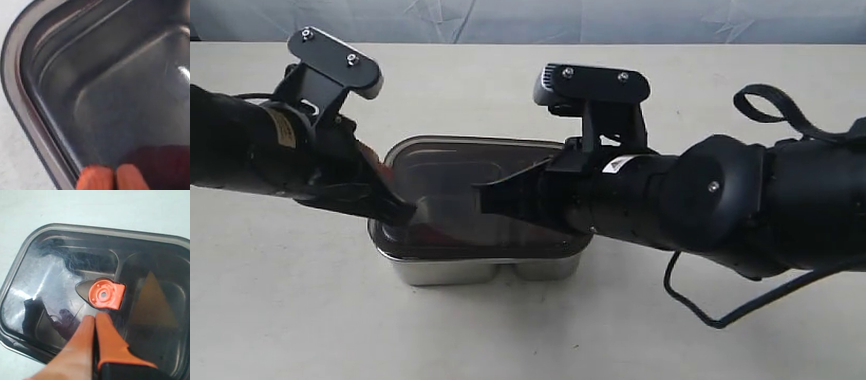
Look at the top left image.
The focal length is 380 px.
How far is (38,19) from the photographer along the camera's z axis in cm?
19.0

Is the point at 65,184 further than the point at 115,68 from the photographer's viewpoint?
No

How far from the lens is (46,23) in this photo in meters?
0.194

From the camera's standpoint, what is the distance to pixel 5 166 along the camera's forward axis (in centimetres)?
24.8

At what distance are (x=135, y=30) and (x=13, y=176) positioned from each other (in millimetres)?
122

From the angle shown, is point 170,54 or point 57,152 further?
point 170,54

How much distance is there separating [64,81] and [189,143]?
0.089 metres

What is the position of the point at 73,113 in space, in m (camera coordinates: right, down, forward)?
(-0.014, 0.012, 0.251)

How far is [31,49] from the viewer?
0.619 ft

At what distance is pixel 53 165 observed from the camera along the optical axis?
0.166m

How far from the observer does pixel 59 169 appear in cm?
16.5

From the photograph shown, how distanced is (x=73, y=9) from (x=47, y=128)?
2.63 inches

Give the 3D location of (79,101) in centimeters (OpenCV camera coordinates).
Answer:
(-1.0, 0.4, 25.3)

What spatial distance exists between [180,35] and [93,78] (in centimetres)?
6.5

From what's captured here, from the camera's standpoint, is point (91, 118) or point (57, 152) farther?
point (91, 118)

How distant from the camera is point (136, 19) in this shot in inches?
9.57

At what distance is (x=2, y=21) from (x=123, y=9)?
0.097 m

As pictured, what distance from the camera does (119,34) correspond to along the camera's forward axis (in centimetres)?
24.6

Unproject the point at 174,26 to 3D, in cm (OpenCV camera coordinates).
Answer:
(5.3, -4.6, 25.7)

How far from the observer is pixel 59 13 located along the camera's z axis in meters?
0.196
